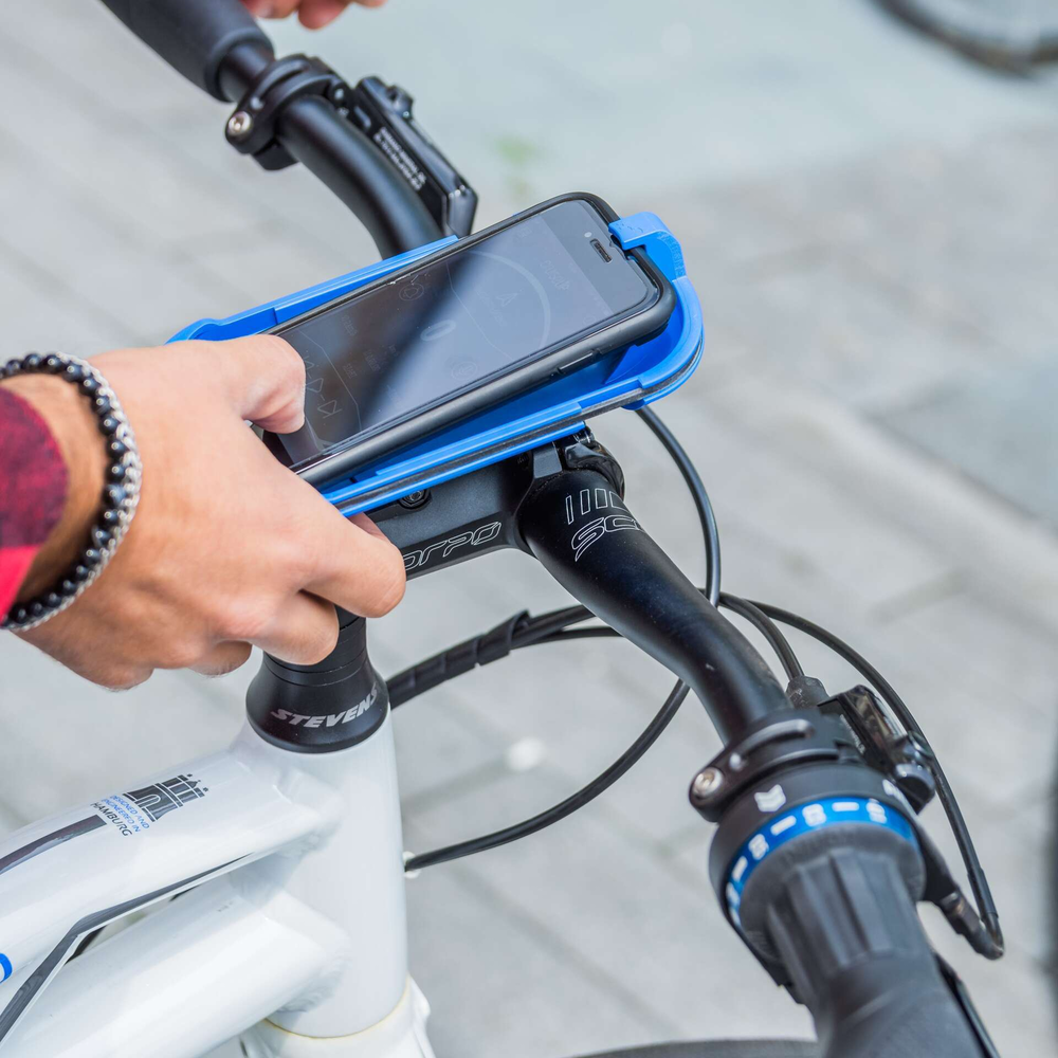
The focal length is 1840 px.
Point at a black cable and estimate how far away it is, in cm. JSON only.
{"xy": [559, 633], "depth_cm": 61.6}
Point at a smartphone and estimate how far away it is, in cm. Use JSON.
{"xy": [464, 331], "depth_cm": 54.3}
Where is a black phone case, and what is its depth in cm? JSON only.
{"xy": [491, 386], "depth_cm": 52.1}
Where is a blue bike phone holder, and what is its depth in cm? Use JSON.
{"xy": [522, 412], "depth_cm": 53.1}
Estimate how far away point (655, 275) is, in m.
0.547
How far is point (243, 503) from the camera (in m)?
0.459
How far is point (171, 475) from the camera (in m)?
0.453
